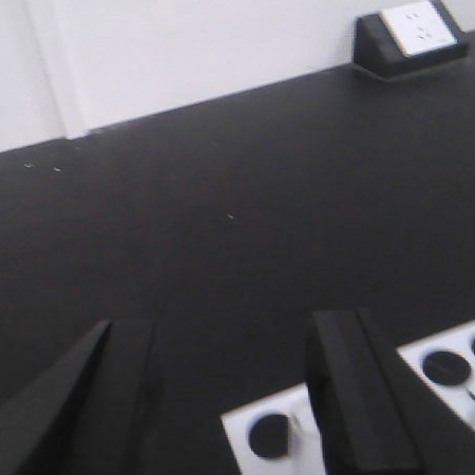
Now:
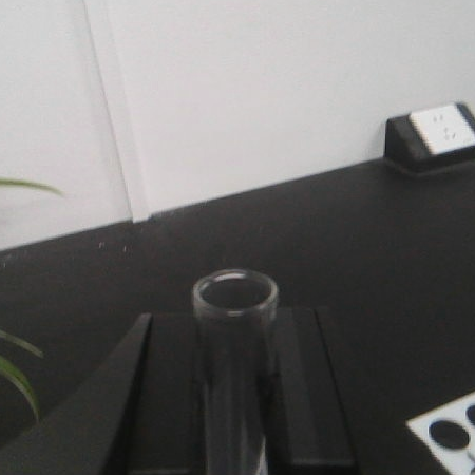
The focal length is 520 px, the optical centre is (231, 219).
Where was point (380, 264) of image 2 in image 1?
[350, 177]
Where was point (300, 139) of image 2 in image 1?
[259, 41]
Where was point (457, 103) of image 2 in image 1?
[432, 0]
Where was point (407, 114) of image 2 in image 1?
[379, 11]
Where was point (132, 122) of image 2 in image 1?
[57, 16]
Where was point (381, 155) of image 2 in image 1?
[350, 59]
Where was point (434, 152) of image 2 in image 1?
[408, 54]
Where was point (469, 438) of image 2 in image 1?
[471, 373]
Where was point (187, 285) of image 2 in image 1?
[130, 208]
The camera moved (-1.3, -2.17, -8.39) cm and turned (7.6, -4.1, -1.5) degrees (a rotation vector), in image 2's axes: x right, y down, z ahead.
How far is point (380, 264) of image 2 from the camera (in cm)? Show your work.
Match in image 1: (350, 177)
Lens distortion: small
Corrected for the turn = (350, 177) rotated by (-7.6, 4.1, 1.5) degrees = (390, 250)
Disparity in y = 250 - 264 = -14 px
Pixels from centre = 250 - 219 = 31 px
Depth = (focal length × move down - pixels from centre × move ahead) / disparity = (520 × (-2.17) - 31 × (-8.39)) / (-14) = (-1128.4 - (-260.09)) / (-14) = -868.31 / (-14) = 62.0 cm
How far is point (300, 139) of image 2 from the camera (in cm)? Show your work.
Match in image 1: (259, 41)
Lens distortion: small
Corrected for the turn = (259, 41) rotated by (-7.6, 4.1, 1.5) degrees = (299, 115)
Disparity in y = 115 - 139 = -24 px
Pixels from centre = 115 - 219 = -104 px
Depth = (focal length × move down - pixels from centre × move ahead) / disparity = (520 × (-2.17) - (-104) × (-8.39)) / (-24) = (-1128.4 - 872.56) / (-24) = -2000.96 / (-24) = 83.4 cm
